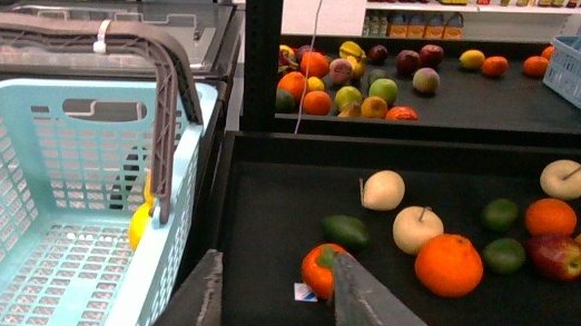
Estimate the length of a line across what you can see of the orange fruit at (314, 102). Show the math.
True size: about 8.0 cm
Edges: (303, 102), (332, 102)
Size in pixels = 332 - 303 = 29 px
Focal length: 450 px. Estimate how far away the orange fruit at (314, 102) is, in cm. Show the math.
Distance = focal length * true size / size in pixels = 450 * 8.0 / 29 = 124.1 cm
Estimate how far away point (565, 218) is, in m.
0.78
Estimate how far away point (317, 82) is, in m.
1.35
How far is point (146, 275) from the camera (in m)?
0.26
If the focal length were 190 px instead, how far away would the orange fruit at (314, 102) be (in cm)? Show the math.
Distance = focal length * true size / size in pixels = 190 * 8.0 / 29 = 52.4 cm
